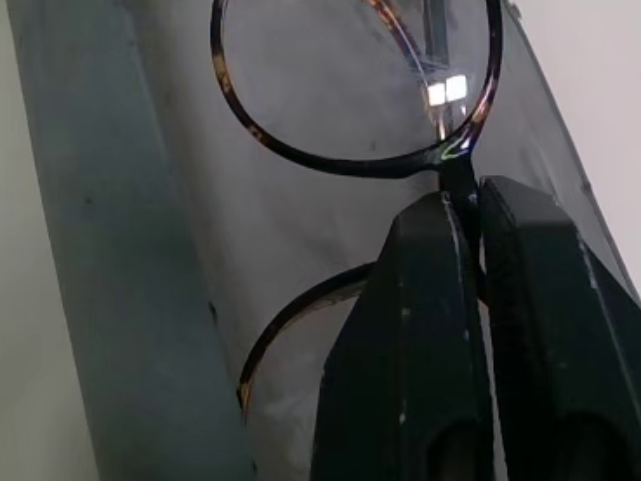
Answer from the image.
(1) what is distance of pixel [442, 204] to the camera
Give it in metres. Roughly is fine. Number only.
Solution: 0.09
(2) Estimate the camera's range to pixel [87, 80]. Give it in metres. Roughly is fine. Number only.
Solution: 0.11
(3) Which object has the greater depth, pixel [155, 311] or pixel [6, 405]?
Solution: pixel [6, 405]
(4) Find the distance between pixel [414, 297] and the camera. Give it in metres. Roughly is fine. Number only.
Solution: 0.07
